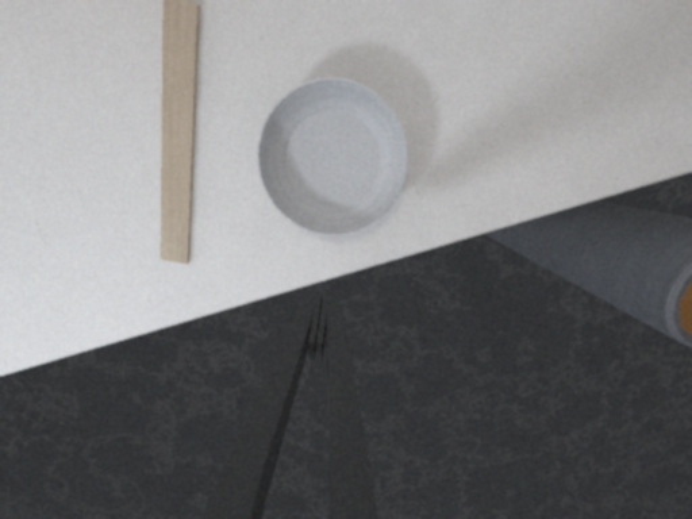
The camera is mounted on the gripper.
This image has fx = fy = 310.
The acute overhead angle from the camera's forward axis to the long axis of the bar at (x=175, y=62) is 15°.
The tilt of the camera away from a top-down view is 19°.
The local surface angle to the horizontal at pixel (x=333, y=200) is 0°.
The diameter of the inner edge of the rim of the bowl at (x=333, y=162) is 8.3 cm.
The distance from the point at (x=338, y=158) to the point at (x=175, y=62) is 10.6 cm.
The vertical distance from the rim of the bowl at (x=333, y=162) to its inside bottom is 2.0 cm.
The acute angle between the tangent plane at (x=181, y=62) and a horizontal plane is 0°.
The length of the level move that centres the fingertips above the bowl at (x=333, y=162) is 6.2 cm.
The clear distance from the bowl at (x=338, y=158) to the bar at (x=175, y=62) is 4.7 cm.
